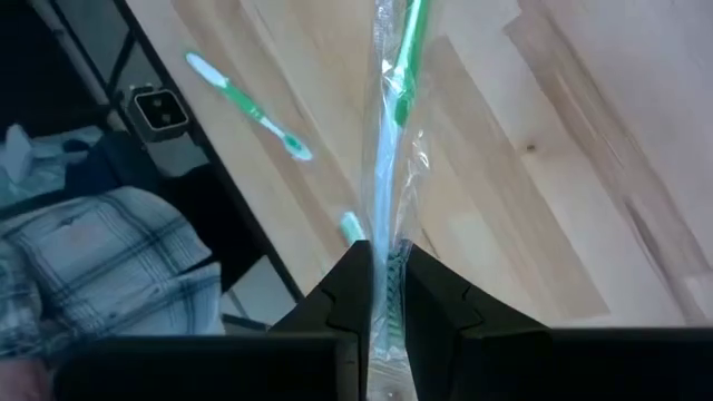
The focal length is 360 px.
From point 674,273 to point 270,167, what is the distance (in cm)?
32.5

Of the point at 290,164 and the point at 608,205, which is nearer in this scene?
the point at 608,205

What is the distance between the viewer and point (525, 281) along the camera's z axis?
26.5 cm

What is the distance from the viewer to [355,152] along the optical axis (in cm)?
30.7

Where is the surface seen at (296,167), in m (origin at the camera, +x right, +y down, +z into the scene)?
(-0.055, -0.030, 0.350)

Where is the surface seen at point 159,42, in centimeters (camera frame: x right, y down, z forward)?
(-21.5, -17.2, 39.8)

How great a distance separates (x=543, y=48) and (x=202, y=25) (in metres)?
0.308

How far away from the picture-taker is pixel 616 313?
237mm

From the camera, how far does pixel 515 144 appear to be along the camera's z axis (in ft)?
0.778

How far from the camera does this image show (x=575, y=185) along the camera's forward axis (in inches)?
8.88

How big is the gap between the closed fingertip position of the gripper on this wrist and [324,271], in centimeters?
27.9

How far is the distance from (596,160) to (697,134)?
0.045 meters

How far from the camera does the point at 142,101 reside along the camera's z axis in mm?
374

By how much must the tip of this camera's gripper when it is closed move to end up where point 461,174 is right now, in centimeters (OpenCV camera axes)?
(6.7, -3.6, 15.5)

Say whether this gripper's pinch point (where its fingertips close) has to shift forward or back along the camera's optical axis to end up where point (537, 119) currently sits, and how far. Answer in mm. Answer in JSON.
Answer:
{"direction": "forward", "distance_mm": 116}

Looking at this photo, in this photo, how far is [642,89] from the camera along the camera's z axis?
19.3 cm

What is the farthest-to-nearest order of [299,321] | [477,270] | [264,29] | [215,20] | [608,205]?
[215,20] > [264,29] > [477,270] > [608,205] > [299,321]

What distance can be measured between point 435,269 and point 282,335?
0.056m

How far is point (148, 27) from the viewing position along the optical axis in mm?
400

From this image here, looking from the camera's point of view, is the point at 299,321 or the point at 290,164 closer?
the point at 299,321

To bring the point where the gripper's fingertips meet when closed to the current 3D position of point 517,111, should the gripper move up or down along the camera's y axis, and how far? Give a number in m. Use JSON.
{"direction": "up", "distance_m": 0.074}

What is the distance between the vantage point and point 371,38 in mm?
265

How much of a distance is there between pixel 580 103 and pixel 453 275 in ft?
0.600

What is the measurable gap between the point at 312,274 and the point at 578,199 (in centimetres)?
26.1

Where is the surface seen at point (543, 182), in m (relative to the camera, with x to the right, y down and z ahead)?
(0.123, -0.011, 0.236)

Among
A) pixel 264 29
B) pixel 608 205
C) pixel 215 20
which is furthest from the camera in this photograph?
pixel 215 20

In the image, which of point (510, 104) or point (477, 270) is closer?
point (510, 104)
